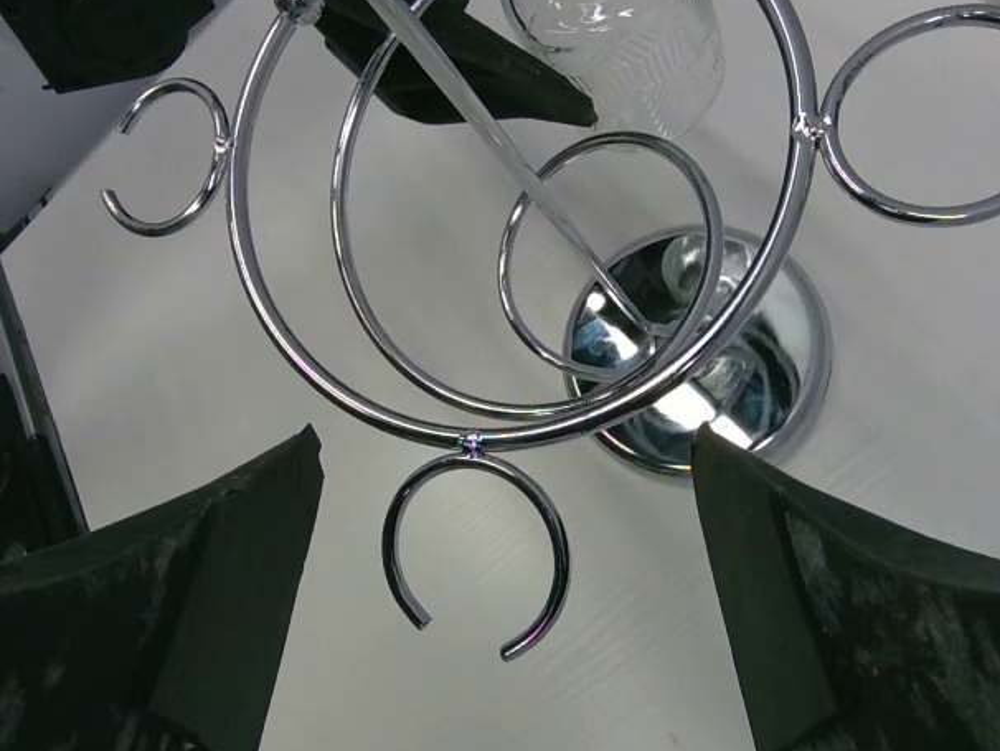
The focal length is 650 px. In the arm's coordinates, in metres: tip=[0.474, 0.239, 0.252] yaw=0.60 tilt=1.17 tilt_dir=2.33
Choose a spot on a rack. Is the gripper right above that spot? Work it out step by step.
Rack: pixel (751, 387)
Where the gripper would land: (506, 448)
Gap right in the picture ≈ 0.049 m
Gap up in the picture ≈ 0.055 m
Picture right, in the arm's axes = (cos(yaw), sin(yaw)) = (cos(0.60), sin(0.60)) = (0.825, 0.565)
Picture up, in the arm's axes = (-sin(yaw), cos(yaw)) = (-0.565, 0.825)
Move = gap right × picture right + gap up × picture up = 0.049 × (0.825, 0.565) + 0.055 × (-0.565, 0.825) = (0.009, 0.073) m
Target = tip + move = (0.474, 0.239) + (0.009, 0.073) = (0.483, 0.312) m
Distance to move = √(0.009² + 0.073²) = 0.074 m
Lined up (within 0.02 m)? 0.074 ≥ 0.02, so no
